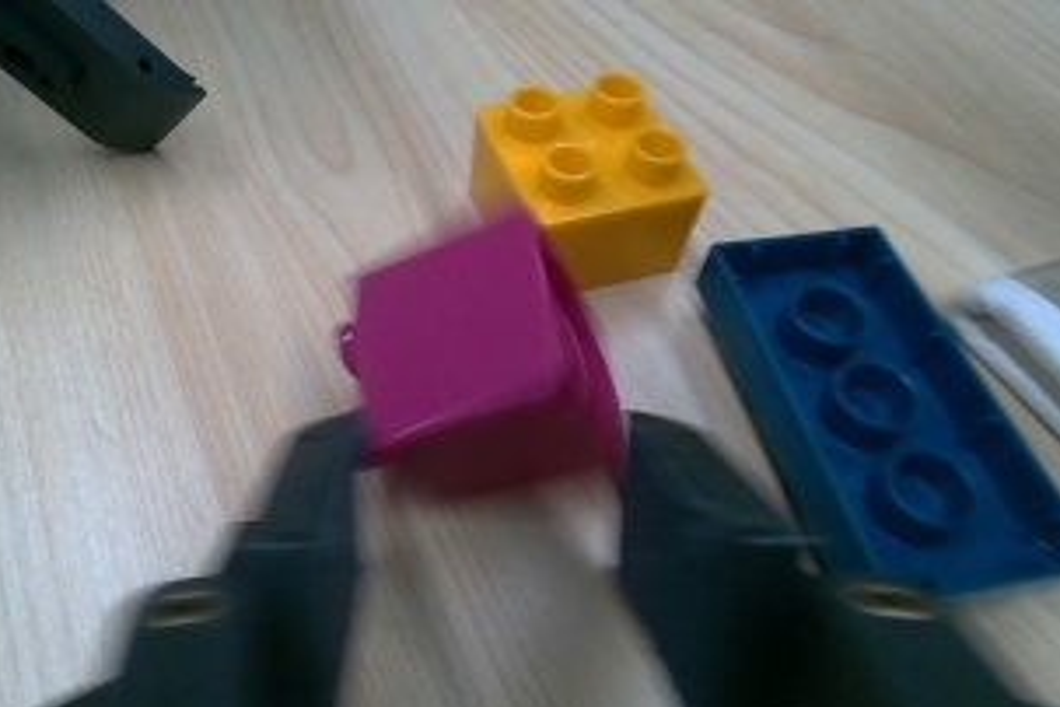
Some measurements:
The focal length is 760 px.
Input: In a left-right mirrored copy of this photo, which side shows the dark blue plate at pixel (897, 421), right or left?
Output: Left.
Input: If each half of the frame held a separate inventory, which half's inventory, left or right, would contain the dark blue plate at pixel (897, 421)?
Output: Right.
